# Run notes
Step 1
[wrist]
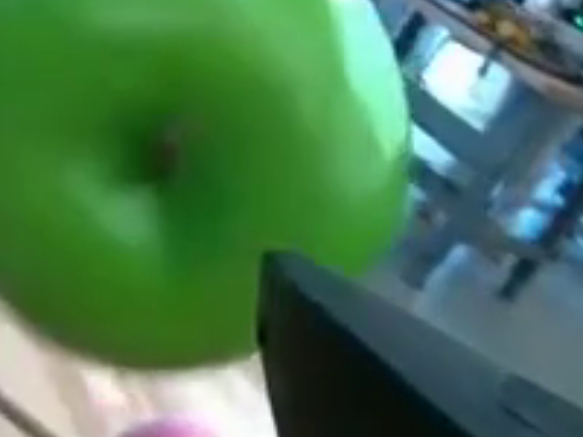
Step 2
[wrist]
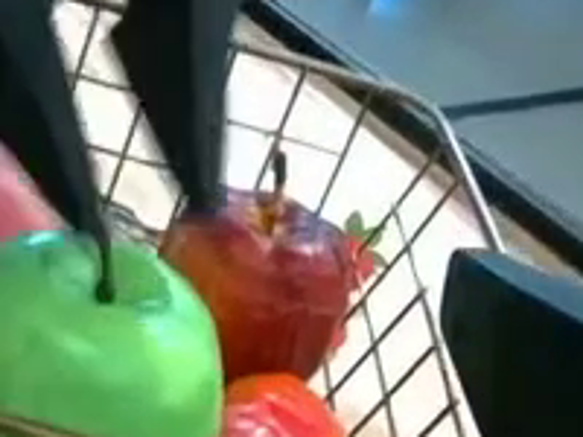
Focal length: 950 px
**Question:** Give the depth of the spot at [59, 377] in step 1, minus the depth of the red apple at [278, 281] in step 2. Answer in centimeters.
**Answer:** 19.0

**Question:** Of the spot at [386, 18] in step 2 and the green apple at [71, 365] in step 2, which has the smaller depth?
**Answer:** green apple at [71, 365] in step 2

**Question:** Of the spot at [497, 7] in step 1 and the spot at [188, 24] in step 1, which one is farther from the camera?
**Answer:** spot at [497, 7] in step 1

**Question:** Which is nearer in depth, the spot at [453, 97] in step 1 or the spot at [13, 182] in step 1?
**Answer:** spot at [13, 182] in step 1

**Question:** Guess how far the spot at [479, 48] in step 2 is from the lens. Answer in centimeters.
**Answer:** 339.7

